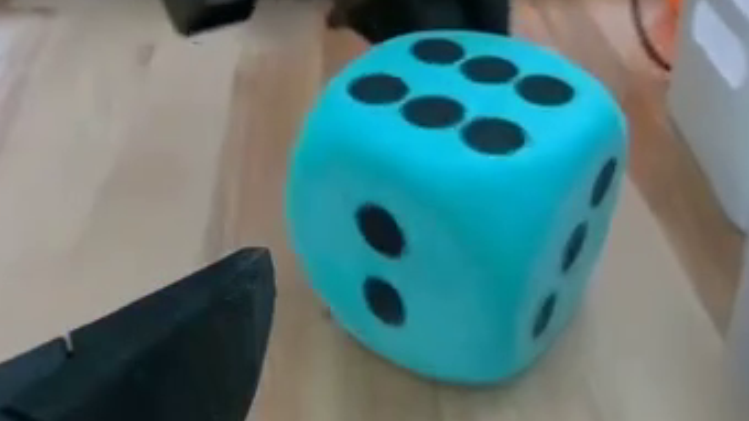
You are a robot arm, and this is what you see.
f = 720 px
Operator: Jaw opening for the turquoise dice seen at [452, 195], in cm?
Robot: About 9.5 cm.
